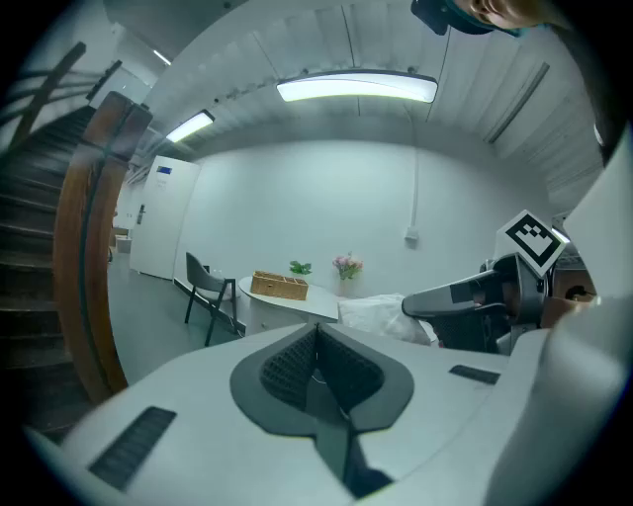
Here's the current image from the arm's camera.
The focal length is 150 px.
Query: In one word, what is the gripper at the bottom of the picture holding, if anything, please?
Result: Nothing
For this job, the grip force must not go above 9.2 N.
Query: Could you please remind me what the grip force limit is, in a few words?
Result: 9.2 N at most
Query: Pixel (x=197, y=177) closer than the basket @ (x=278, y=286)? Return a boolean.
Result: false
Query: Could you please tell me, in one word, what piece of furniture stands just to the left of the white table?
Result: Chair
Query: Say the depth of pixel (x=220, y=188). No need to be exact.
Result: It's roughly 1.8 m from the lens.
Query: Measure the straight-line distance from pixel (x=314, y=221) to the basket @ (x=278, y=286). No need to be exact.
Result: They're about 0.8 m apart.
Query: From the camera's point of view, which is nearer: pixel (x=414, y=208) or pixel (x=293, y=306)?
Result: Pixel (x=293, y=306) is closer.
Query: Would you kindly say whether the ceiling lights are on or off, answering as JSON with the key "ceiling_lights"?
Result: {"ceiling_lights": "on"}
